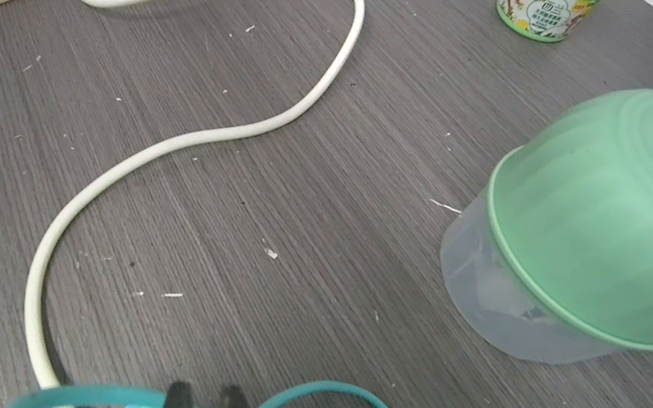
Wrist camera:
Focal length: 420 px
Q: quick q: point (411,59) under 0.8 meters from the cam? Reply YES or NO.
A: YES
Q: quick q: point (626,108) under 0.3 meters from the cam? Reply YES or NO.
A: YES
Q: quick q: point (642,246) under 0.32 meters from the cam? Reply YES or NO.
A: YES
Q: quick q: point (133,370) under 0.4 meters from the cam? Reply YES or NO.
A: YES
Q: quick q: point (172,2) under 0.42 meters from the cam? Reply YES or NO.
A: YES
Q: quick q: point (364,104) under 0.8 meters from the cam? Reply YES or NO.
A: YES
